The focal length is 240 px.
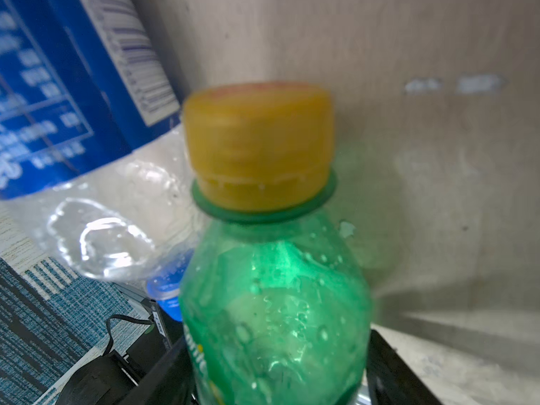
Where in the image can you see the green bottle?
(276, 304)

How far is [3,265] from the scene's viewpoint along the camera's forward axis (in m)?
0.482

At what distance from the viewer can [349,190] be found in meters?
0.071

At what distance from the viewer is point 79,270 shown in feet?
0.254

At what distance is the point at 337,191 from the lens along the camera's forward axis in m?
0.073

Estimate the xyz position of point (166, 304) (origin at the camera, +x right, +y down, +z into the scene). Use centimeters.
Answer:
(-4.5, 4.2, 10.7)

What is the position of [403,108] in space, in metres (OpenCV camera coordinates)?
(0.029, -0.019, 0.051)

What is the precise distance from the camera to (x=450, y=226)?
0.059 metres

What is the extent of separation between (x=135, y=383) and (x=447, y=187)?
40.6cm

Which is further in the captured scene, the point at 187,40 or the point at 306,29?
the point at 187,40

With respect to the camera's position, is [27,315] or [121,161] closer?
[121,161]

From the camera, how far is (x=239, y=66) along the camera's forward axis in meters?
0.069

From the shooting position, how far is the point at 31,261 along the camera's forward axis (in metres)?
0.508

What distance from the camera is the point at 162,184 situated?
0.074m

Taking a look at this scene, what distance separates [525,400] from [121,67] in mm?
155

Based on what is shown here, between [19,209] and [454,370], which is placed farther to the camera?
[454,370]

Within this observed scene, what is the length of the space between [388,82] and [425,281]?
5.8 centimetres

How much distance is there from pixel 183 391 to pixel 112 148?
73mm
